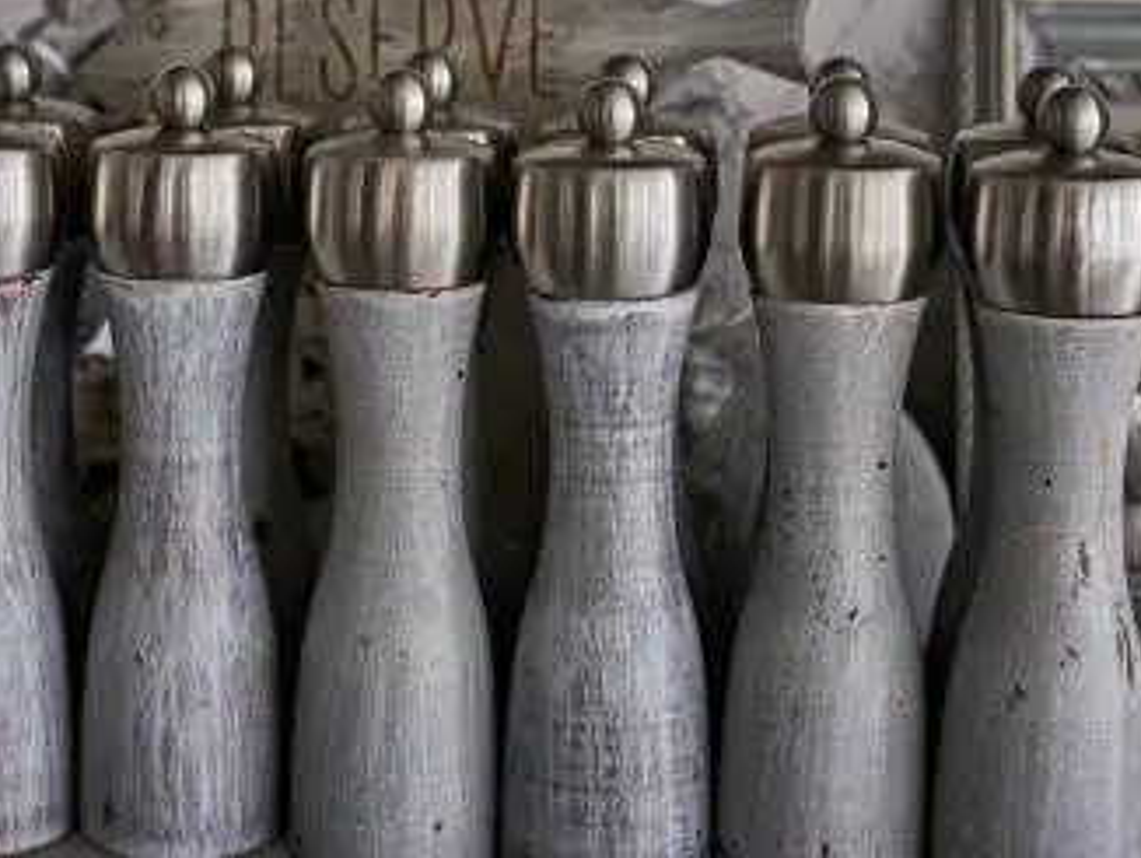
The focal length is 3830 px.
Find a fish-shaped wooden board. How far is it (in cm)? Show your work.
Pixel: (435, 1)
Edges: (71, 64), (806, 1)
Apparent span = √((806 − 71)² + (64 − 1)²) = 738 px
True span ≈ 24.0 cm
Distance = focal length × true span ÷ apparent span = 3830 × 24.0 ÷ 738 = 124.6 cm
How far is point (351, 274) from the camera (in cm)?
101.5
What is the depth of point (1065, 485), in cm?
100.7
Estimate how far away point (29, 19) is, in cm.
127.8
